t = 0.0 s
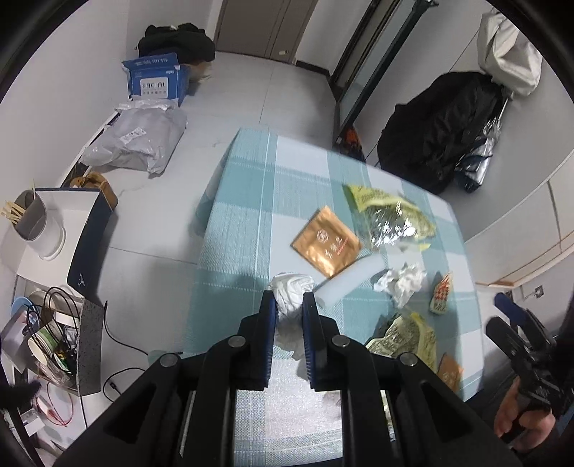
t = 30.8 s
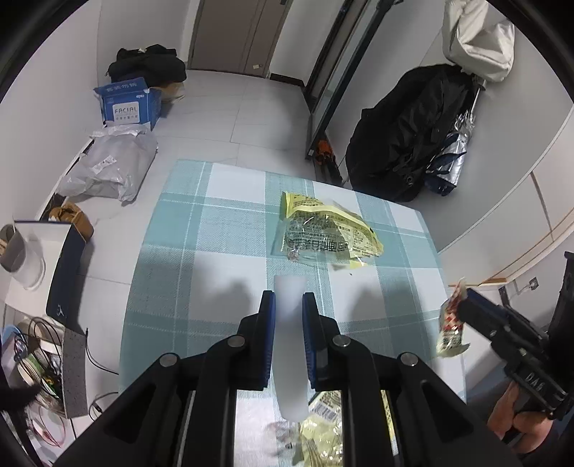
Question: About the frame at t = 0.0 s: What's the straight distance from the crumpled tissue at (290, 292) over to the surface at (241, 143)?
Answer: Around 22.1 centimetres, point to point.

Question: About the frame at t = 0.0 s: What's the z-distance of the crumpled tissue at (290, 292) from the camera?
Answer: 11.4 centimetres or so.

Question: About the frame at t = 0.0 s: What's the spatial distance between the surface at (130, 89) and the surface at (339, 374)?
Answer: About 128.0 centimetres, straight-line.

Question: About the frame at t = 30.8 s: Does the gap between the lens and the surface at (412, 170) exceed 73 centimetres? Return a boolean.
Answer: False

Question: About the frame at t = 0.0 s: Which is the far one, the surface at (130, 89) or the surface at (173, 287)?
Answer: It's the surface at (130, 89).

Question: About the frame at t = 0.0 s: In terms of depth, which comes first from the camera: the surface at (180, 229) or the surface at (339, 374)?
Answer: The surface at (339, 374) is closest.

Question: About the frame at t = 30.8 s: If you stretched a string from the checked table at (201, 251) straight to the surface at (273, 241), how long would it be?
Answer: Looks like 7.8 centimetres.

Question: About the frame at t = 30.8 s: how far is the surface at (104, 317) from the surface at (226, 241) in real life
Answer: 54.7 centimetres or so.

